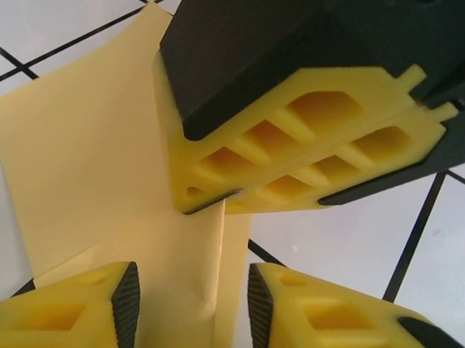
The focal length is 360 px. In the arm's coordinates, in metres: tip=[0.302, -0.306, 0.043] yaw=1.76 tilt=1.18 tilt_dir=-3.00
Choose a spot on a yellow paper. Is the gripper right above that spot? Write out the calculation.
Yellow paper: at (77, 133)
Spot straight below the gripper: (183, 312)
Offset right in the image ≈ -0.049 m
Offset up in the image ≈ 0.075 m
Image right, in the arm's axes = (cos(yaw), sin(yaw)) = (cos(1.76), sin(1.76)) = (-0.188, 0.982)
Image up, in the arm's axes = (-sin(yaw), cos(yaw)) = (-0.982, -0.188)
Move = offset right * image right + offset up * image up = -0.049 * (-0.188, 0.982) + 0.075 * (-0.982, -0.188) = (-0.064, -0.062) m
Target = tip + move = (0.302, -0.306) + (-0.064, -0.062) = (0.238, -0.368) m
Distance to move = sqrt((-0.064)^2 + (-0.062)^2) = 0.089 m
Lined up (within 0.02 m)? 0.089 >= 0.02, so no
